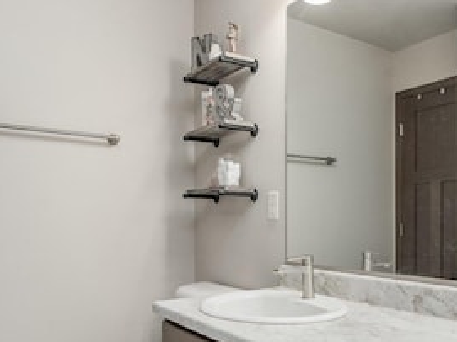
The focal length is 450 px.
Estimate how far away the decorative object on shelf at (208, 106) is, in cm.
223.8
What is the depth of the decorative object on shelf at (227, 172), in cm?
214.5
